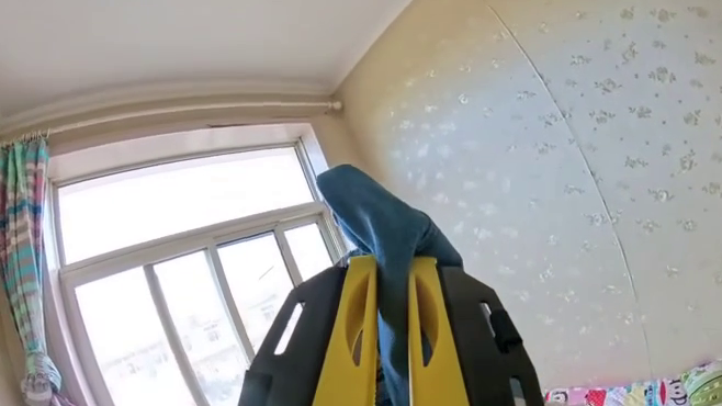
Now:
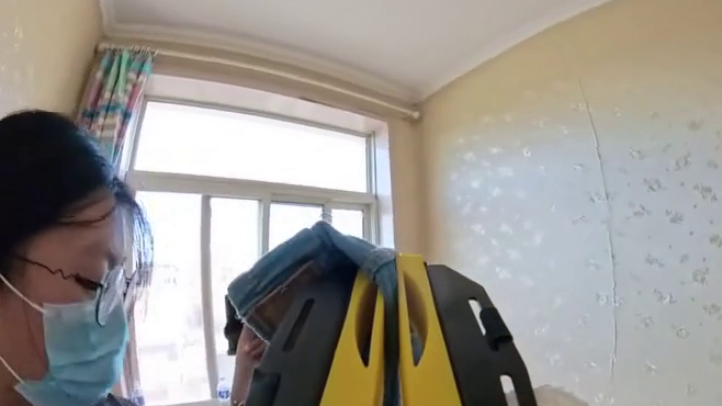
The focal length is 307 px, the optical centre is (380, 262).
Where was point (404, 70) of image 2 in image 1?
[310, 64]
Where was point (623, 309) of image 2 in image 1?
[622, 223]
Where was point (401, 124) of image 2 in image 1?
[324, 119]
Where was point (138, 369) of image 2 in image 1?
out of view
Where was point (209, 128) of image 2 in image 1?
[129, 193]
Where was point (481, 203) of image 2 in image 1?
[435, 170]
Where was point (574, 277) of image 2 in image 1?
[559, 208]
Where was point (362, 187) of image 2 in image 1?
[308, 197]
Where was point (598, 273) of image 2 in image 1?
[583, 196]
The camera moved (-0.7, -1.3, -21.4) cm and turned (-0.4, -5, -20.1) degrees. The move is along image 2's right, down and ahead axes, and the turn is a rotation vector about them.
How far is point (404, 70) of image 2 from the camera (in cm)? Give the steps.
In image 1: (310, 64)
Lens distortion: too large to triangulate
Depth ≈ 244.1 cm
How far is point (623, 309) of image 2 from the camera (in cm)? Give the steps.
In image 1: (622, 223)
Lens distortion: too large to triangulate
Depth ≈ 142.3 cm
